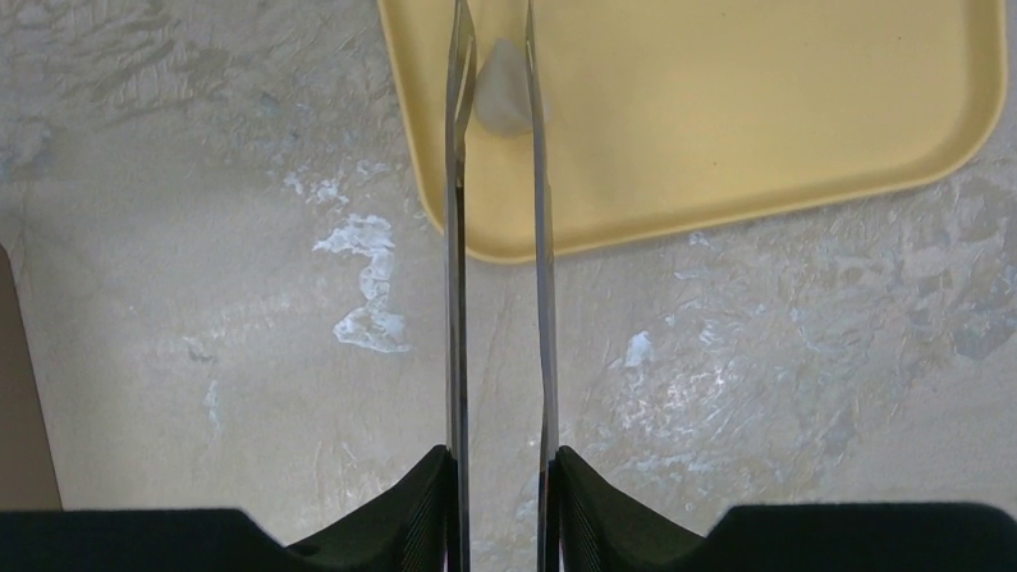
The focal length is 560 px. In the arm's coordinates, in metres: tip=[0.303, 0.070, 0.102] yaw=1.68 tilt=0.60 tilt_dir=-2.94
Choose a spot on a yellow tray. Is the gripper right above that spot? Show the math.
Yellow tray: at (745, 109)
Going straight down, the gripper lands at: (517, 367)
Error right in the image ≈ 0.089 m
Error up in the image ≈ 0.106 m
Image right, in the arm's axes = (cos(yaw), sin(yaw)) = (cos(1.68), sin(1.68)) = (-0.109, 0.994)
Image up, in the arm's axes = (-sin(yaw), cos(yaw)) = (-0.994, -0.109)
Move = error right × image right + error up × image up = 0.089 × (-0.109, 0.994) + 0.106 × (-0.994, -0.109) = (-0.115, 0.077) m
Target = tip + move = (0.303, 0.070) + (-0.115, 0.077) = (0.188, 0.147) m
Length of the move = √((-0.115)² + 0.077²) = 0.138 m
Lined up (within 0.02 m)? 0.138 ≥ 0.02, so no
